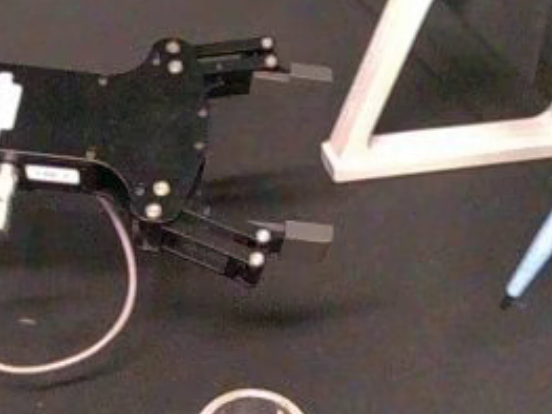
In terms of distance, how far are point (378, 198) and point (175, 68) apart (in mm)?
180

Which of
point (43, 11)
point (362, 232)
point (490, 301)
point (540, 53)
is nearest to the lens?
point (490, 301)

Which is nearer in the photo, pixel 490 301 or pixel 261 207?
pixel 490 301

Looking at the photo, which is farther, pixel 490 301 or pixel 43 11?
pixel 43 11

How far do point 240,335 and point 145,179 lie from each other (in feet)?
0.374

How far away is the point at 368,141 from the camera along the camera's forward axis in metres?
0.483

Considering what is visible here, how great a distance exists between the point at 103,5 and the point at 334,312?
0.351 metres

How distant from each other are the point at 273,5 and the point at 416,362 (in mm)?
354

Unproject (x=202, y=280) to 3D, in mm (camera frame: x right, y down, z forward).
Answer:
(-38, 37, 417)

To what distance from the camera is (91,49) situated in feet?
1.938

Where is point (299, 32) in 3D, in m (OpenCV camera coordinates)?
(0.016, -0.130, 0.625)

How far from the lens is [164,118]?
1.069 feet

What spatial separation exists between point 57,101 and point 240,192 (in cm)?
17.1

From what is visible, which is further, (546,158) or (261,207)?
(546,158)

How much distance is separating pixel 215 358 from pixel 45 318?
3.31 inches

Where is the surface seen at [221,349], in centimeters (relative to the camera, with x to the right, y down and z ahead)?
(-2.6, 6.7, 38.6)

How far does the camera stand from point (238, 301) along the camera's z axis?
410 millimetres

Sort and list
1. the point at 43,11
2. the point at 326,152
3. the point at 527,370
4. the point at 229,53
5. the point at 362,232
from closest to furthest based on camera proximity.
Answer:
1. the point at 229,53
2. the point at 527,370
3. the point at 362,232
4. the point at 326,152
5. the point at 43,11

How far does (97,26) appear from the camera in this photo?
2.024 feet

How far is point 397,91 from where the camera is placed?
1.860ft

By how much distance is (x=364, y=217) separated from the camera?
1.531 ft

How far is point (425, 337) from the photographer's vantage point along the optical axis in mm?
407

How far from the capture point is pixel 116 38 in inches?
23.73
